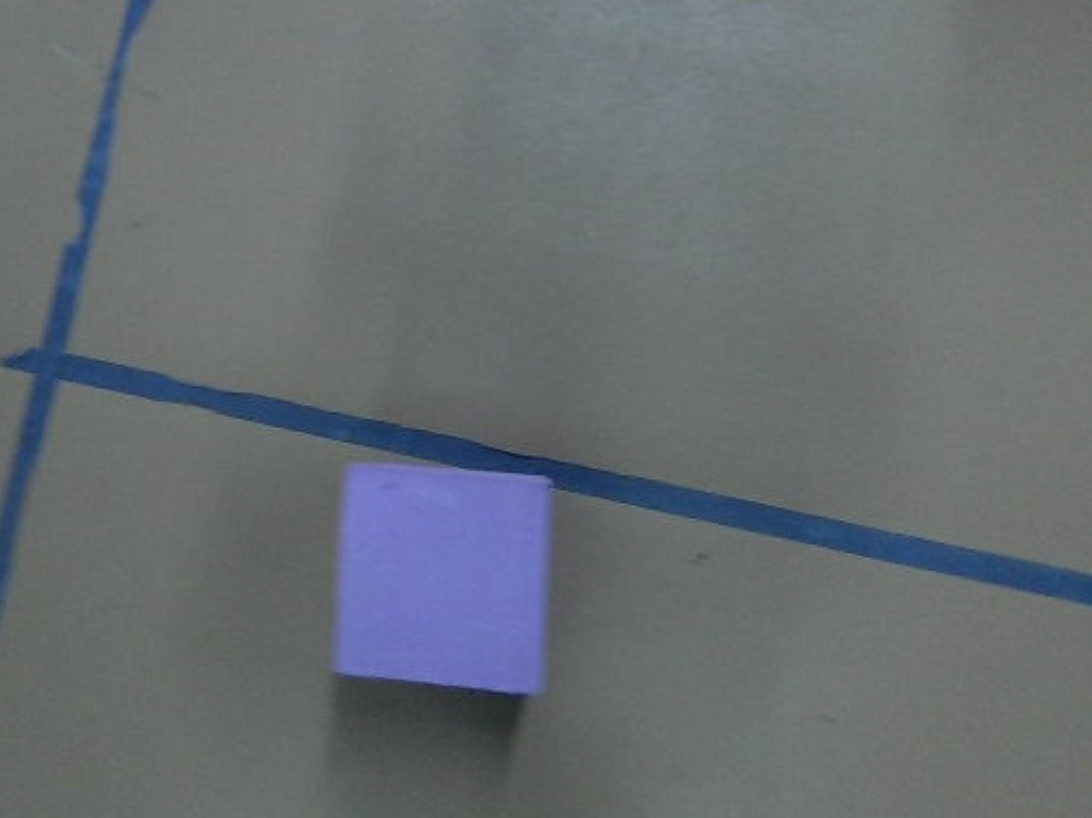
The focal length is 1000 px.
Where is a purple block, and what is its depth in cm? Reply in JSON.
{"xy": [446, 547], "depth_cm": 30.9}
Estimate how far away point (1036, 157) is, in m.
0.354
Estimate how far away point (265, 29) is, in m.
0.388
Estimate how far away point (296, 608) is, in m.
0.360
